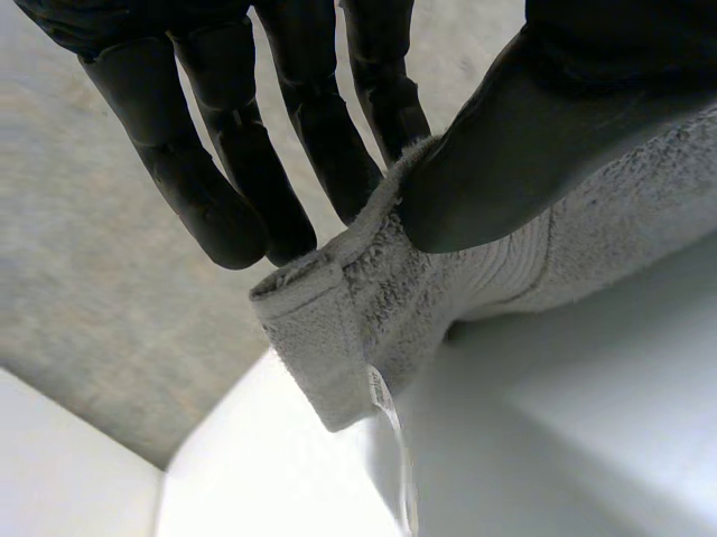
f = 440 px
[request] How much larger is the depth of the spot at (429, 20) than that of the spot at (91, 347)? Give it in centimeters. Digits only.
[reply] 9.9
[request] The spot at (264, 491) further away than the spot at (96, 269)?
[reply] no
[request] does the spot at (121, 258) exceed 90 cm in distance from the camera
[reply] no
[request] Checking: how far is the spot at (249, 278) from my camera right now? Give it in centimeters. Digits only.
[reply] 64.8
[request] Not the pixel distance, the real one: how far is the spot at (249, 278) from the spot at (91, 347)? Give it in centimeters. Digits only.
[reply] 22.9
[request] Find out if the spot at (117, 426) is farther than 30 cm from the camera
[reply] yes
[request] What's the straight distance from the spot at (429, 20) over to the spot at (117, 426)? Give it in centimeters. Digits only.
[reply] 76.9
